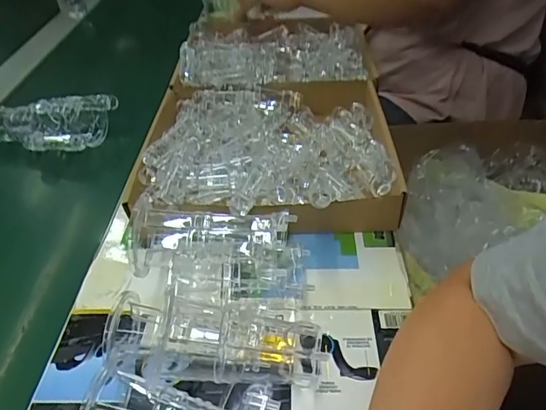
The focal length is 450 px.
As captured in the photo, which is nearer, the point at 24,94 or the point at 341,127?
the point at 341,127

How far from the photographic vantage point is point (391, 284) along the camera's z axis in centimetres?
44.9

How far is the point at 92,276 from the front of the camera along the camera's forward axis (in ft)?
1.572

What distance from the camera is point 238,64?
0.754 m

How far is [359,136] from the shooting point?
62.1cm

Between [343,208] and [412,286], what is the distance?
0.216 meters

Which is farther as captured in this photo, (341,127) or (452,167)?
(452,167)

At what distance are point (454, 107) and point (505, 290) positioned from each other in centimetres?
64.9

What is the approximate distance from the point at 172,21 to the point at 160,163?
30.24 inches

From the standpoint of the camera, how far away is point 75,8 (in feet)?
3.897

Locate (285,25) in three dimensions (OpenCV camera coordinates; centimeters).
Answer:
(2.5, -35.8, 90.3)

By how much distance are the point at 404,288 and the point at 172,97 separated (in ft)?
1.451

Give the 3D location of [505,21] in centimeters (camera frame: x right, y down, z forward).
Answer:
(39.6, -31.3, 77.0)

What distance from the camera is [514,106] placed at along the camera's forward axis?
89.2 cm

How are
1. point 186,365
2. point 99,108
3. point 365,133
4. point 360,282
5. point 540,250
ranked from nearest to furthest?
point 540,250
point 186,365
point 360,282
point 365,133
point 99,108

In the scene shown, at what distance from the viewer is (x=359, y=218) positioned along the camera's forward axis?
497 millimetres

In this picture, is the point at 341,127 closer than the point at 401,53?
Yes

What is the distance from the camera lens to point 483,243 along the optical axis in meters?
0.698

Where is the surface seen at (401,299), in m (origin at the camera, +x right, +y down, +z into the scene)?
(0.124, 0.091, 0.437)

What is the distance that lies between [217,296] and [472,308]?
0.223 metres

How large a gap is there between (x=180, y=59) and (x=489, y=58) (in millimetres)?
587

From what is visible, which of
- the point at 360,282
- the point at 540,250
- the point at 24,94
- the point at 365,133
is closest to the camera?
the point at 540,250

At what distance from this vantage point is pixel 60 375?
1.325 ft
